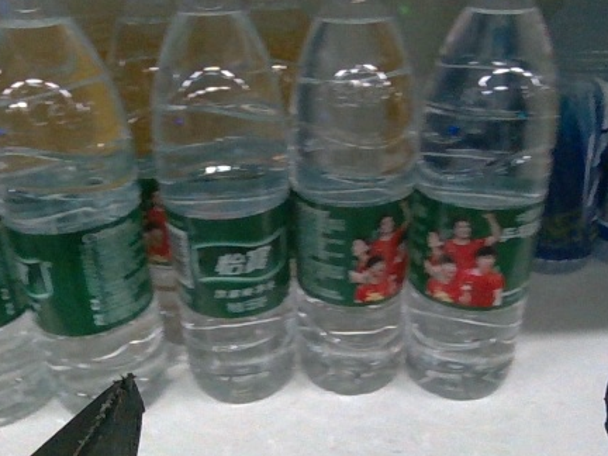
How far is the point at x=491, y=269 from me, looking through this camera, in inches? About 10.5 in
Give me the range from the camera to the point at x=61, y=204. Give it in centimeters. About 24.4 cm
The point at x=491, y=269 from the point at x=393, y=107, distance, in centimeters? About 8.9 cm
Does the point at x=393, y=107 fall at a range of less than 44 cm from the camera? Yep
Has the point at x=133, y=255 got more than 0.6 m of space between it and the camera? Nope
